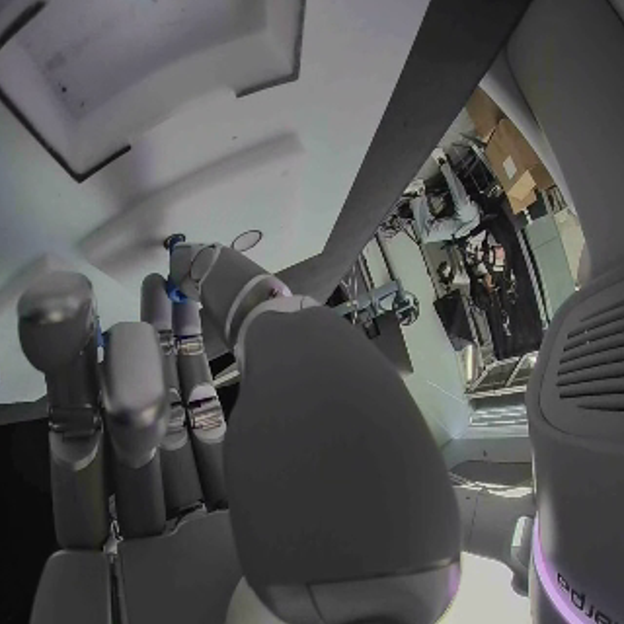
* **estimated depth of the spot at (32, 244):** 0.06 m
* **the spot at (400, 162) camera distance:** 0.20 m
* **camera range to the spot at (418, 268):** 3.20 m
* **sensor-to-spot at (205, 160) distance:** 0.10 m
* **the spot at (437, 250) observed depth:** 2.98 m
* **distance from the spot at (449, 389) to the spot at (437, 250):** 1.47 m
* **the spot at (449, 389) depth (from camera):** 3.33 m
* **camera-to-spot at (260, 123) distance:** 0.10 m
